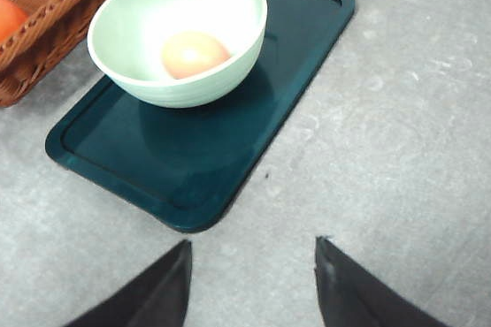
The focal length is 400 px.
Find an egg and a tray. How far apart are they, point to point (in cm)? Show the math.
Egg: pixel (189, 52), depth ≈ 31.5 cm
Tray: pixel (180, 163), depth ≈ 29.7 cm
Difference across the image ≈ 8.7 cm
Depth difference = 31.5 − 29.7 = 1.8 cm
Distance = √(difference across the image² + depth difference²) = √(8.7² + 1.8²) = 8.9 cm
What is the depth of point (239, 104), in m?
0.320
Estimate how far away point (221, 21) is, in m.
0.340
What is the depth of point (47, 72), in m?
0.368
